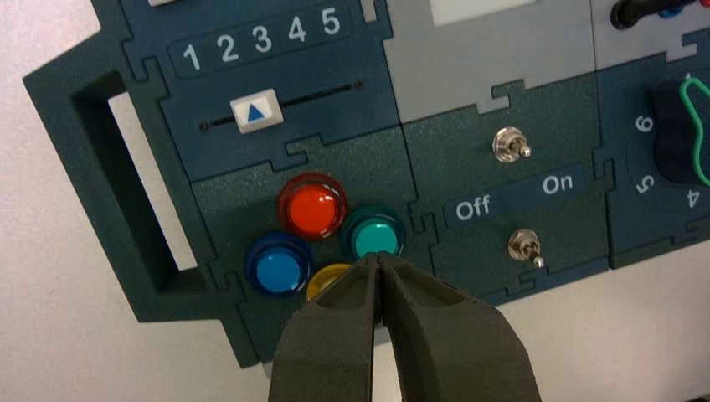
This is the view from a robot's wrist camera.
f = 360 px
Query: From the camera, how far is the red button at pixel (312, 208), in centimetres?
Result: About 16.2 cm.
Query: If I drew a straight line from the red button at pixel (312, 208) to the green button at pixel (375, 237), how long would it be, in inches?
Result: About 1.3 in.
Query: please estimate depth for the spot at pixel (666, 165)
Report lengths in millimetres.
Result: About 184 mm.
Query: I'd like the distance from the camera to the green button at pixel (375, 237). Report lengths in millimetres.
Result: About 170 mm.
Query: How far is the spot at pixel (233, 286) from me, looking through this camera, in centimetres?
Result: About 17.5 cm.
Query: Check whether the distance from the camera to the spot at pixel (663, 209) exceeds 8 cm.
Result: Yes.
